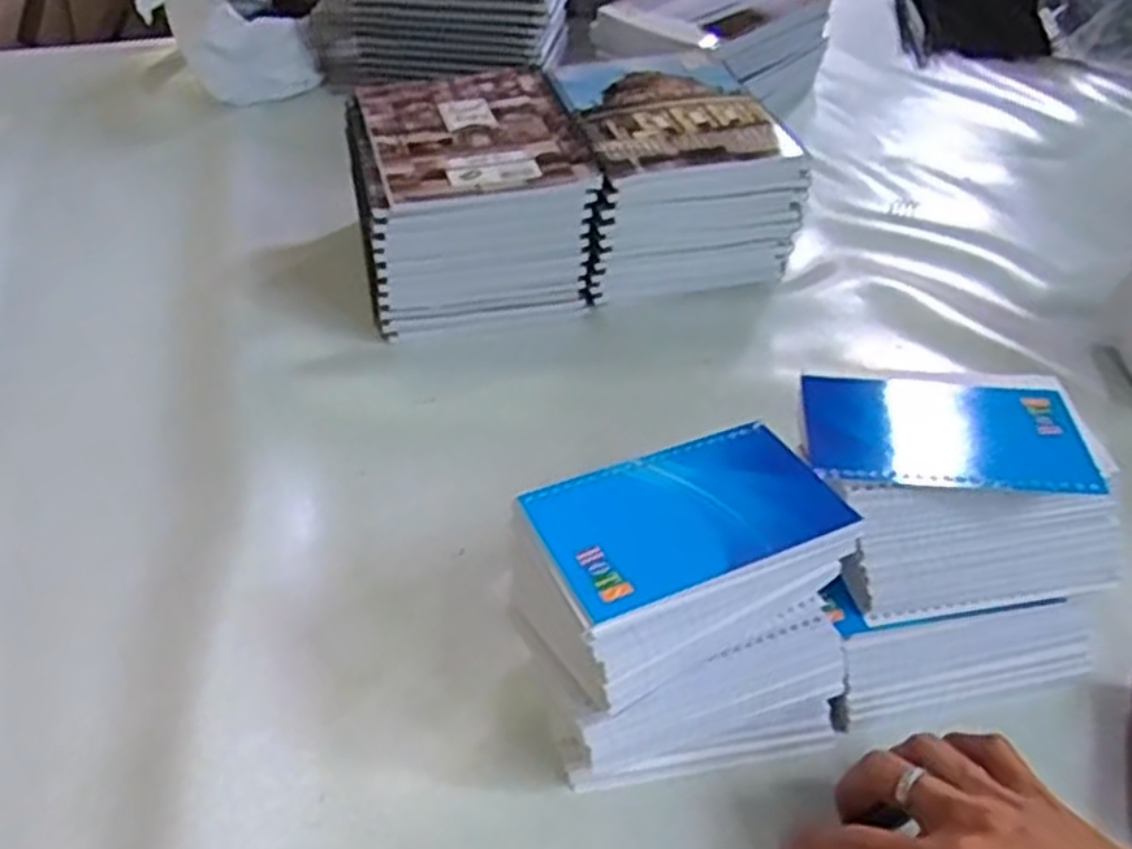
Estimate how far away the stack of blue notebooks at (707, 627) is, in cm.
44.2
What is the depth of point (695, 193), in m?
0.71
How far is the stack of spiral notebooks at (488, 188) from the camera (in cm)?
74.2
